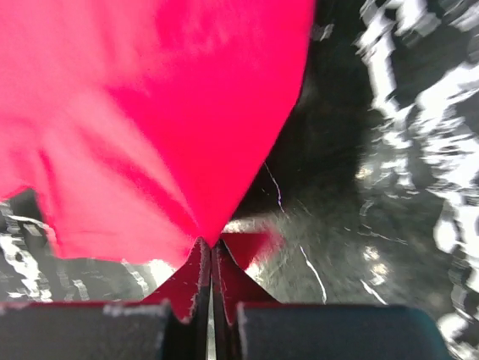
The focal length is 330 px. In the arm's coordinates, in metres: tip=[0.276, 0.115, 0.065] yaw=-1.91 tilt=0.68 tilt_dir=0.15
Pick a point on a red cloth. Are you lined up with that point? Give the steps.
Red cloth: at (139, 110)
Spot straight below the gripper: (243, 213)
Gap right in the image ≈ -0.058 m
Gap up in the image ≈ 0.059 m
Image right, in the arm's axes = (cos(yaw), sin(yaw)) = (cos(-1.91), sin(-1.91)) = (-0.333, -0.943)
Image up, in the arm's axes = (-sin(yaw), cos(yaw)) = (0.943, -0.333)
Move = gap right × image right + gap up × image up = -0.058 × (-0.333, -0.943) + 0.059 × (0.943, -0.333) = (0.075, 0.035) m
Target = tip + move = (0.276, 0.115) + (0.075, 0.035) = (0.351, 0.150) m
Length of the move = √(0.075² + 0.035²) = 0.083 m
Lined up (within 0.02 m)? 0.083 ≥ 0.02, so no
